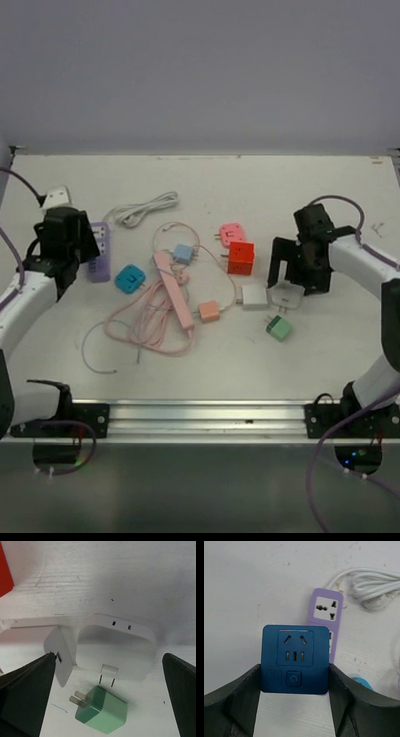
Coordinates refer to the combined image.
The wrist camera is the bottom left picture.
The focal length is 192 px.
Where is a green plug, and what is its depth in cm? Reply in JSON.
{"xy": [101, 708], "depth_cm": 19.1}
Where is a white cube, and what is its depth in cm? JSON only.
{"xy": [24, 649], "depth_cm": 15.4}
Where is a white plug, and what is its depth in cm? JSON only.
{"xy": [114, 650], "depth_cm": 15.6}
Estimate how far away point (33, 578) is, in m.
0.150
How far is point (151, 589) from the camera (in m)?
0.138
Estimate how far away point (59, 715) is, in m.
0.261
